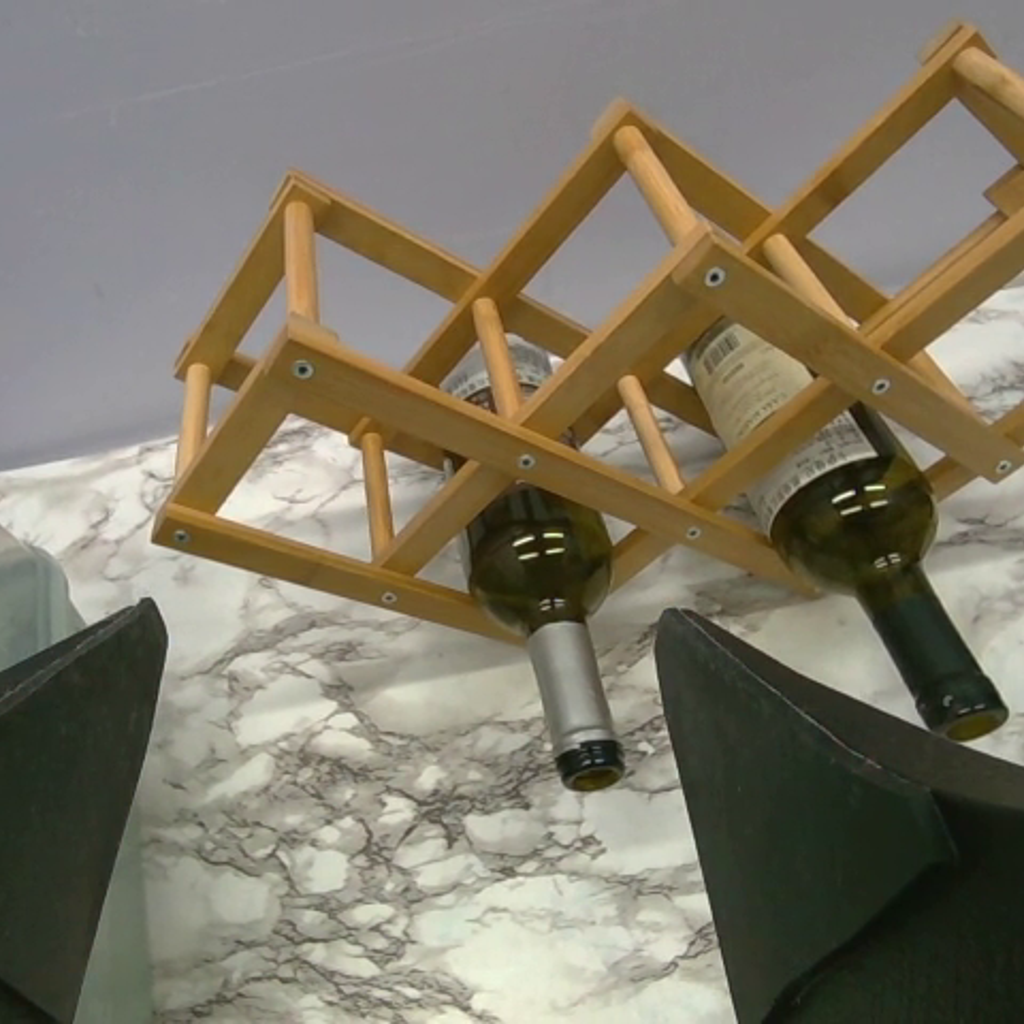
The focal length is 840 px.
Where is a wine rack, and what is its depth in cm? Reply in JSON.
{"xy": [745, 261], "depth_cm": 29.6}
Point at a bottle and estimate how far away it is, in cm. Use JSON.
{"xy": [845, 506], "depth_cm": 37.4}
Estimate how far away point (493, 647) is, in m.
0.48
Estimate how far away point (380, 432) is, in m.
0.47
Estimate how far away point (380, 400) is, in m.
0.32
